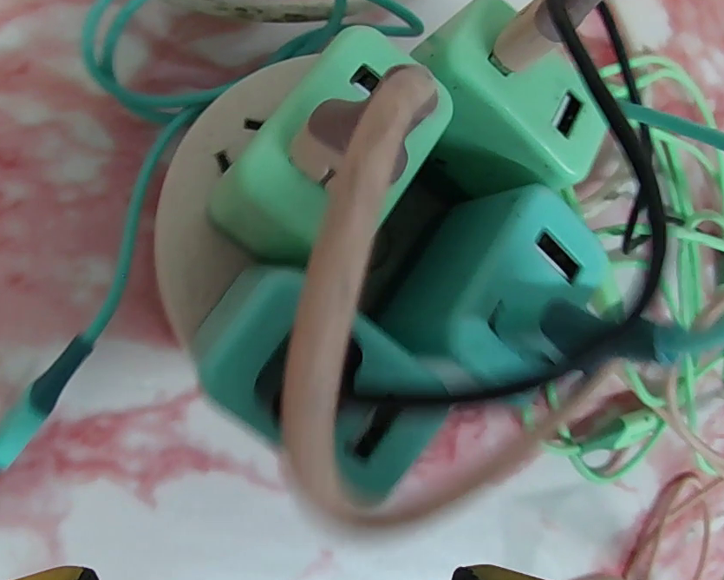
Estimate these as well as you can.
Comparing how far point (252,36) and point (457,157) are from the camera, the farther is point (252,36).
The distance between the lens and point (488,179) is 12.6 cm.
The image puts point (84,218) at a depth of 14.8 cm.
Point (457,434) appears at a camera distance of 18.5 cm.
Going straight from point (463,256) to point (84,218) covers 10.2 cm.
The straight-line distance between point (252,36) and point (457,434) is 14.0 cm.
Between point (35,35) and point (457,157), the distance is 12.7 cm.
